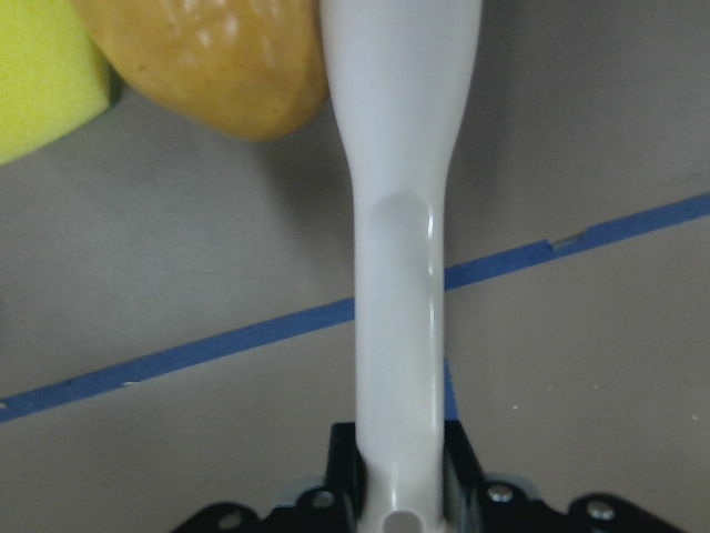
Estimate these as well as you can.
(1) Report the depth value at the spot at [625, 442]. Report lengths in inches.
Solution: 10.1 inches
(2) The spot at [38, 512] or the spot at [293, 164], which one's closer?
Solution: the spot at [293, 164]
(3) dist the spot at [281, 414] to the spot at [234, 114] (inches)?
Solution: 5.1 inches
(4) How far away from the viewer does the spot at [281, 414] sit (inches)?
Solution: 8.6 inches
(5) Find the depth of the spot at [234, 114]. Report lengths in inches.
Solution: 5.6 inches
